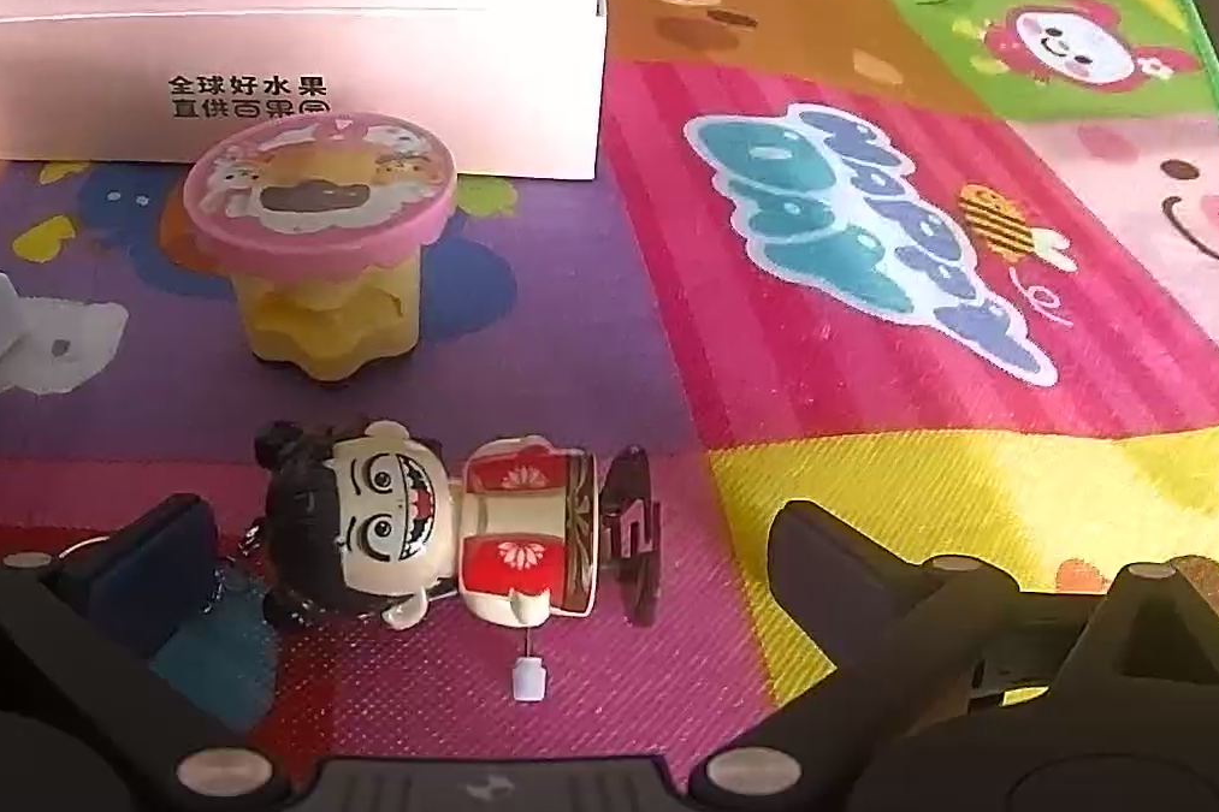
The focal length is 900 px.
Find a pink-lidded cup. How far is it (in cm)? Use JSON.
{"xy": [319, 215], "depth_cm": 16.4}
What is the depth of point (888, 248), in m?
0.24
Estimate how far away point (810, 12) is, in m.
0.41
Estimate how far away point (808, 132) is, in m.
0.29
